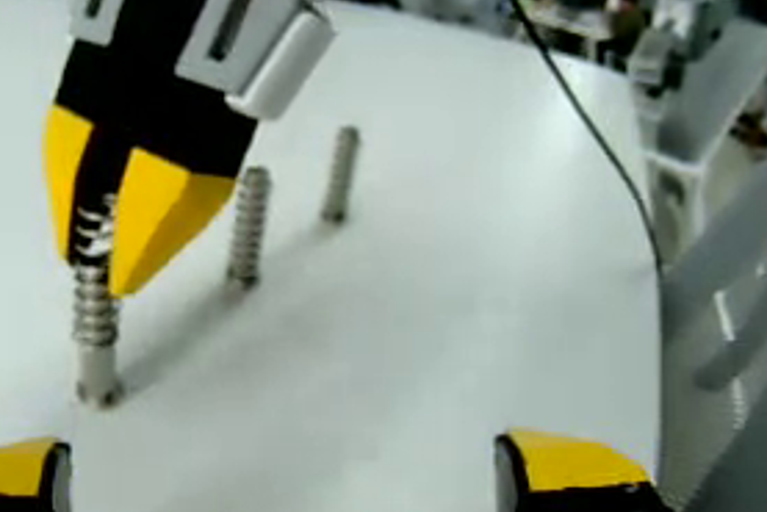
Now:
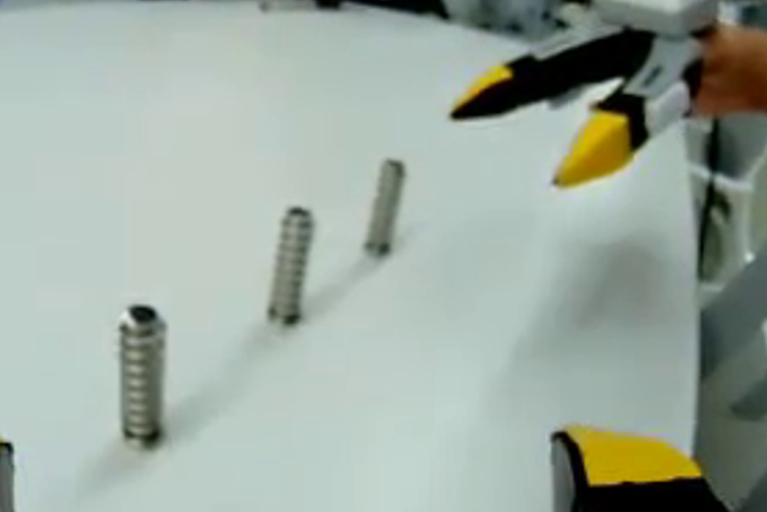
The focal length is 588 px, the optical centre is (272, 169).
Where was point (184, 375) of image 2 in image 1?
[141, 335]
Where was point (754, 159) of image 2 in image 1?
[707, 144]
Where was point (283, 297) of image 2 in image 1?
[241, 258]
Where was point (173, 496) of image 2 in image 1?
[132, 456]
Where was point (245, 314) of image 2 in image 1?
[203, 275]
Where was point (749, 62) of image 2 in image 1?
moved
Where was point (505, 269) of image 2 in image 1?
[461, 238]
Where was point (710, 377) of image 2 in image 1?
[672, 344]
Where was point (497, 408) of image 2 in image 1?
[459, 367]
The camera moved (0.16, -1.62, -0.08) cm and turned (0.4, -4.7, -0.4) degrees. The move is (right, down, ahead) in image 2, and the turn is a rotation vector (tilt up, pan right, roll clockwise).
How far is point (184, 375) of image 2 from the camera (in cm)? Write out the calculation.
Match in image 1: (141, 335)
Lens distortion: too large to triangulate
Estimated depth ≈ 23.4 cm
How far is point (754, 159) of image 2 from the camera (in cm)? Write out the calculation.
Match in image 1: (707, 144)
Lens distortion: too large to triangulate
Estimated depth ≈ 81.5 cm
